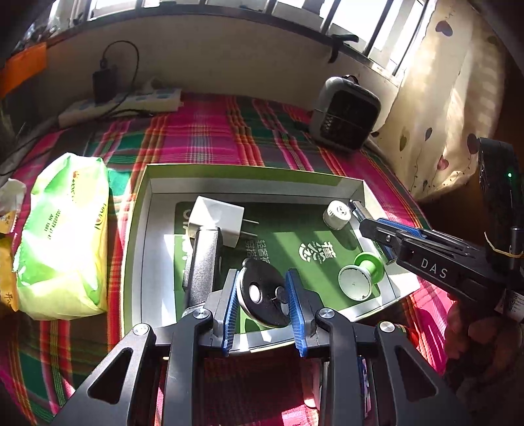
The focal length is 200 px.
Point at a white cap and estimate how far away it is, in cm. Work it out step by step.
Pixel: (336, 215)
Edges: (326, 207), (347, 223)
Apparent size = √((347 - 326)² + (223 - 207)²) = 26 px
Real size ≈ 2.7 cm
Distance from the camera = focal length · real size / apparent size = 200 · 2.7 / 26 = 20.8 cm
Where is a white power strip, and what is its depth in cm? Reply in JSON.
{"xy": [131, 103], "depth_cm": 24.8}
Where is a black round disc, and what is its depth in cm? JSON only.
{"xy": [262, 300], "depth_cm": 10.0}
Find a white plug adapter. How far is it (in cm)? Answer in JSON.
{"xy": [218, 223], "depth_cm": 14.9}
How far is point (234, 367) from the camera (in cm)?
10.8
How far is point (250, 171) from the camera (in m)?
0.182
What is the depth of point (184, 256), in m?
0.147
